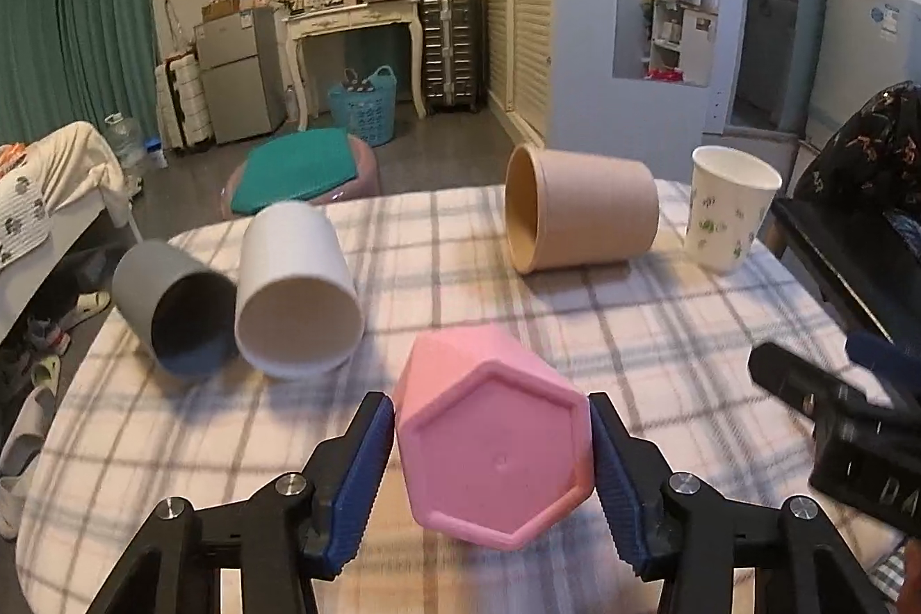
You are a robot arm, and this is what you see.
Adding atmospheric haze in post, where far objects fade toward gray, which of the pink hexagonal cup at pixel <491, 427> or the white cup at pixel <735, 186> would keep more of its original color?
the pink hexagonal cup
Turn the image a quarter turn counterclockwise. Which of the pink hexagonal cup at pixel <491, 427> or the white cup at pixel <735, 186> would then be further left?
the white cup
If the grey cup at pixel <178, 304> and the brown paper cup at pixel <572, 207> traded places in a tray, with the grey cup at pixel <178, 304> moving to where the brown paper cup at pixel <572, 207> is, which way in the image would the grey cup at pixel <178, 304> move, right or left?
right
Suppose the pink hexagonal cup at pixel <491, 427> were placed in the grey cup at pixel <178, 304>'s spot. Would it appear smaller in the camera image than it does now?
yes
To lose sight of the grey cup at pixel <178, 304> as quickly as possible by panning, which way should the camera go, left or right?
right
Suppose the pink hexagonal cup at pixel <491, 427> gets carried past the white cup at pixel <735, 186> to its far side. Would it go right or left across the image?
right
